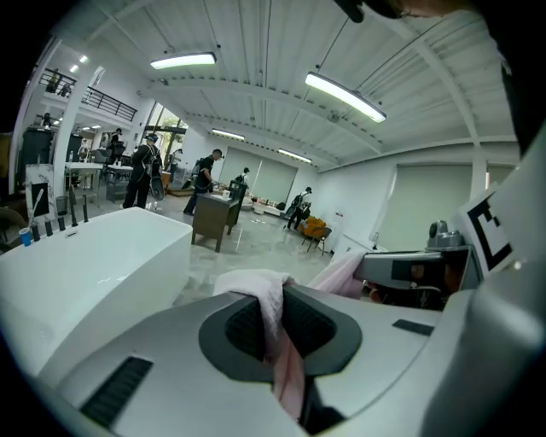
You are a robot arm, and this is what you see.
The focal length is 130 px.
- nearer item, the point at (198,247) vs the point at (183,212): the point at (198,247)
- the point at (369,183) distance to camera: 8.9 feet
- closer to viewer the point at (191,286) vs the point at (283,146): the point at (191,286)
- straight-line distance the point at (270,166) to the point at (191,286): 14.6 feet
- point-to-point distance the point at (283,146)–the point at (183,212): 12.2 feet
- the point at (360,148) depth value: 8.9 feet
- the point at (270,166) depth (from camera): 15.0 feet
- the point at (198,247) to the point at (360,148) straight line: 13.4 feet
